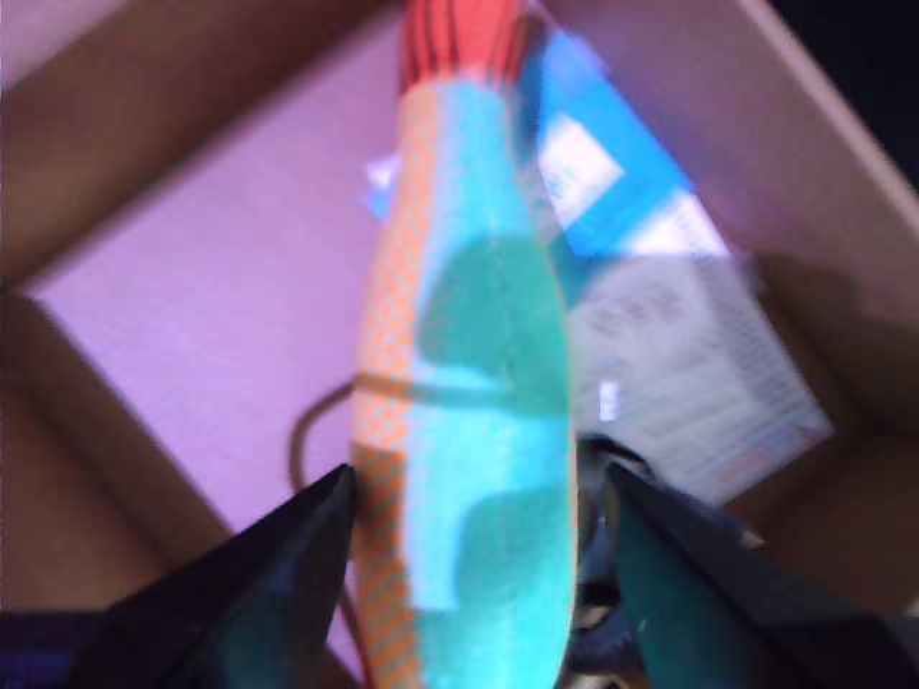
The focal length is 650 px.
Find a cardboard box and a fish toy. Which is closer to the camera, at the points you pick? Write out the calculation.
Cardboard box: pixel (216, 287), depth ≈ 19.3 cm
Fish toy: pixel (468, 401), depth ≈ 12.7 cm
Compare the depths: 12.7 < 19.3
Answer: fish toy
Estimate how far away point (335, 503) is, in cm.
11.4
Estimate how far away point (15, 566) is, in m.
0.13
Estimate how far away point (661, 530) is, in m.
0.10
